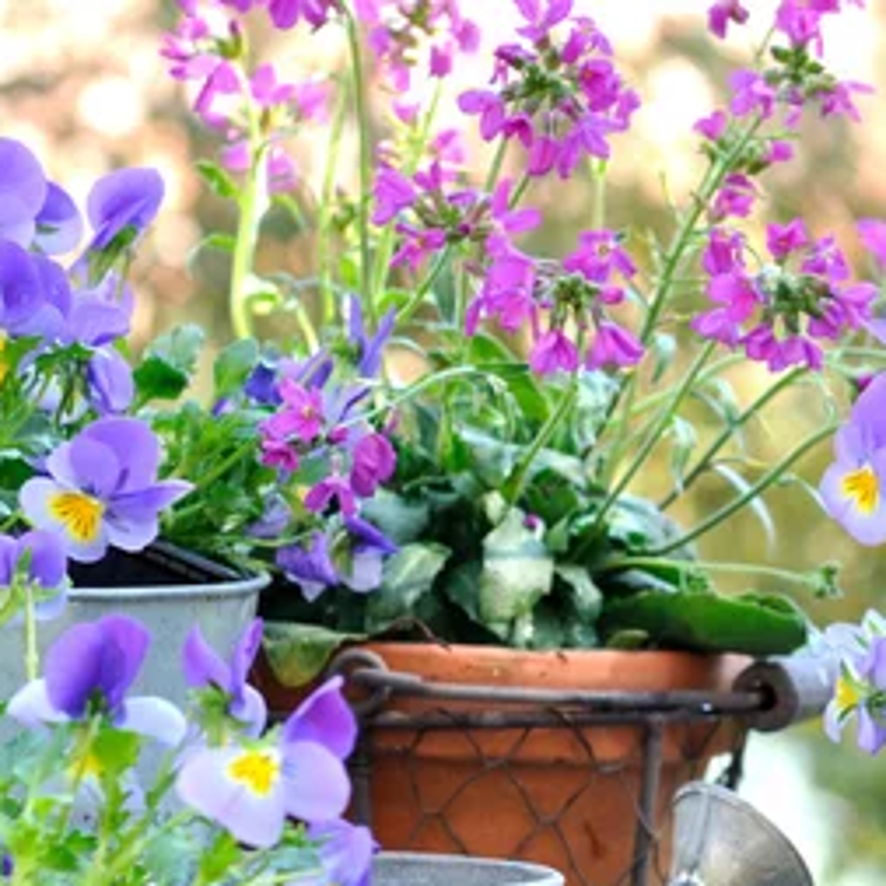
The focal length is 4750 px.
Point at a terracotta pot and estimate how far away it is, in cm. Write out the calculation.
Location: (541, 772)
Edges: (369, 758), (702, 775)
Apparent size = √((702 - 369)² + (775 - 758)²) = 333 px
Physical size ≈ 9.2 cm
Distance from the camera = focal length · physical size / apparent size = 4750 · 9.2 / 333 = 131.2 cm
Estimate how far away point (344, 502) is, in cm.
124.7
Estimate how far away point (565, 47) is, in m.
1.287
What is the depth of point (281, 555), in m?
1.278
